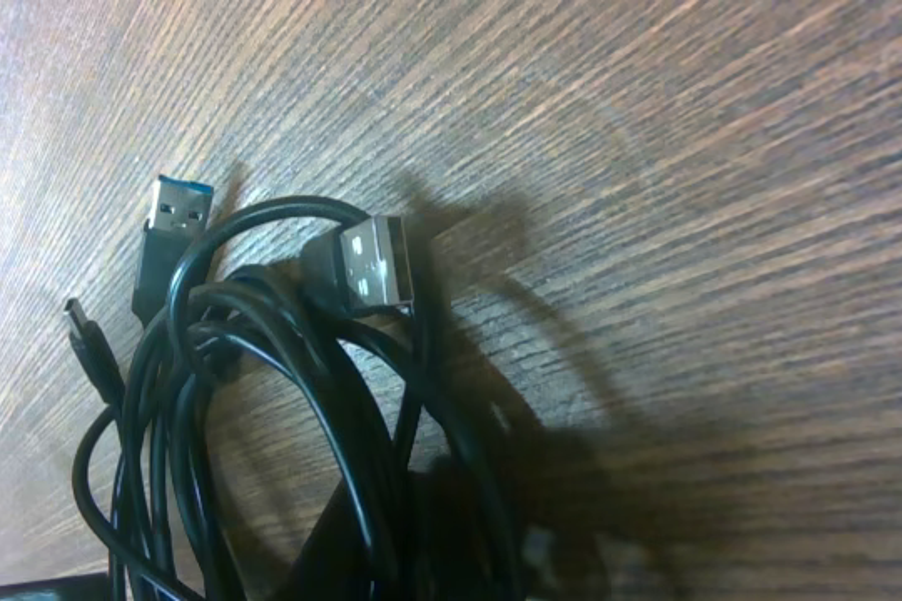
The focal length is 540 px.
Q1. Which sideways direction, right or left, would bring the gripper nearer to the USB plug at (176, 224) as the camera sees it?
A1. left

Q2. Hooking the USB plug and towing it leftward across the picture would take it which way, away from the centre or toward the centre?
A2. away from the centre

